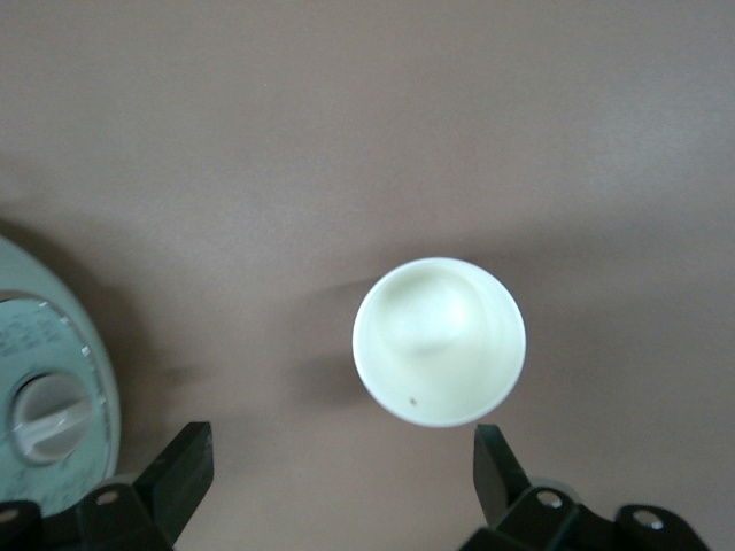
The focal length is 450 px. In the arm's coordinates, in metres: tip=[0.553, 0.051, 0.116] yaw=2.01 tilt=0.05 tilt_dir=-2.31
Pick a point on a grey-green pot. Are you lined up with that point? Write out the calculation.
Grey-green pot: at (47, 402)
Spot straight below the gripper: (358, 369)
Error right in the picture ≈ -0.136 m
Error up in the picture ≈ 0.009 m (measured in the arm's xy plane; from this camera angle, the point appears below the landing spot)
Picture right, in the arm's axes = (cos(yaw), sin(yaw)) = (cos(2.01), sin(2.01)) = (-0.425, 0.905)
Picture up, in the arm's axes = (-sin(yaw), cos(yaw)) = (-0.905, -0.425)
Move = error right × picture right + error up × picture up = -0.136 × (-0.425, 0.905) + 0.009 × (-0.905, -0.425) = (0.050, -0.127) m
Goal = tip + move = (0.553, 0.051) + (0.050, -0.127) = (0.603, -0.076) m
Length of the move = √(0.050² + (-0.127)²) = 0.136 m
Lined up (within 0.02 m)? 0.136 ≥ 0.02, so no
